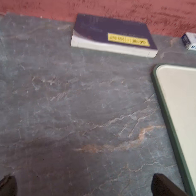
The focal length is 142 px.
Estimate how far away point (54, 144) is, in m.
0.18
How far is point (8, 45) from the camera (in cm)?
29.2
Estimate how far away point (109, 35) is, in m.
0.32
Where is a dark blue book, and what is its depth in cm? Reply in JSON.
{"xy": [113, 35], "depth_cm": 32.2}
